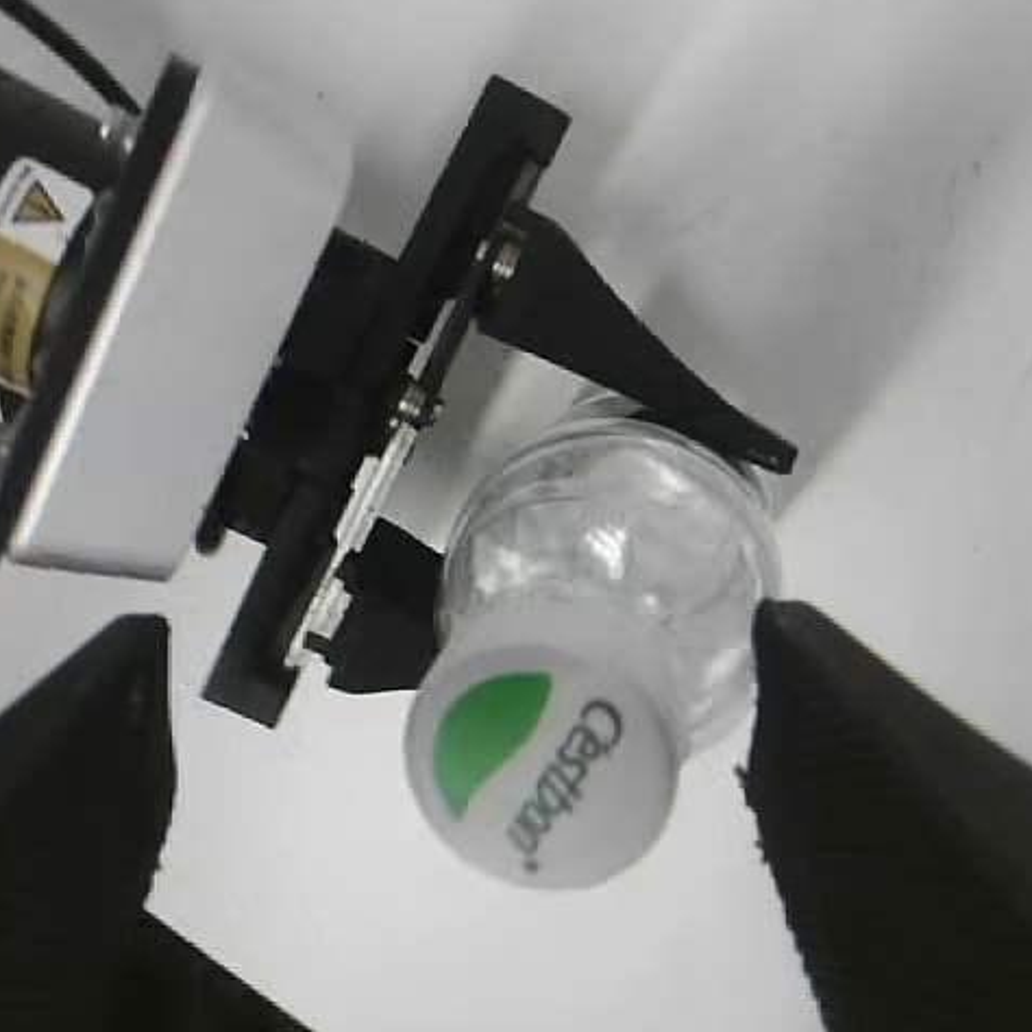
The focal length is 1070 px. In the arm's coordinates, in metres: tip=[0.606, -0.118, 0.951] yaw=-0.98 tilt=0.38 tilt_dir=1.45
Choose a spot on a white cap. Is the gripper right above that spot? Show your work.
White cap: pixel (538, 763)
Going straight down, the gripper lands at: (463, 692)
Gap right in the picture ≈ 0.010 m
Gap up in the picture ≈ -0.005 m
Picture right, in the arm's axes = (cos(yaw), sin(yaw)) = (cos(-0.98), sin(-0.98)) = (0.557, -0.830)
Picture up, in the arm's axes = (-sin(yaw), cos(yaw)) = (0.830, 0.557)
Move = gap right × picture right + gap up × picture up = 0.010 × (0.557, -0.830) + (-0.005) × (0.830, 0.557) = (0.001, -0.011) m
New position = tip + move = (0.606, -0.118) + (0.001, -0.011) = (0.607, -0.129) m
Distance to move = √(0.001² + (-0.011)²) = 0.011 m
Lined up (within 0.02 m)? 0.011 < 0.02, so yes
